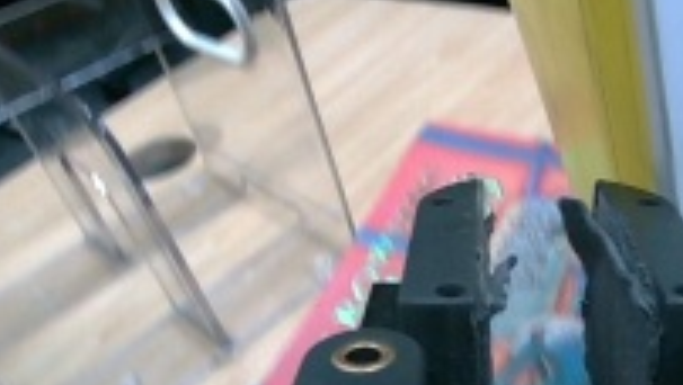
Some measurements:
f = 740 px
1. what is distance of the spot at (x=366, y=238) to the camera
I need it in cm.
Looks like 29.2 centimeters.
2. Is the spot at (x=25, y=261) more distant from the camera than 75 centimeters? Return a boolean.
False
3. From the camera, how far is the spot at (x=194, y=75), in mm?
I'd say 406 millimeters.
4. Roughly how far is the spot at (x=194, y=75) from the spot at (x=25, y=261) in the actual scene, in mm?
Somewhere around 142 millimeters.
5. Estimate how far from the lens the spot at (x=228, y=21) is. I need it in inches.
Approximately 13.5 inches.
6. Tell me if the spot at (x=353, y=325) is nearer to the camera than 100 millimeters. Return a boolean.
False
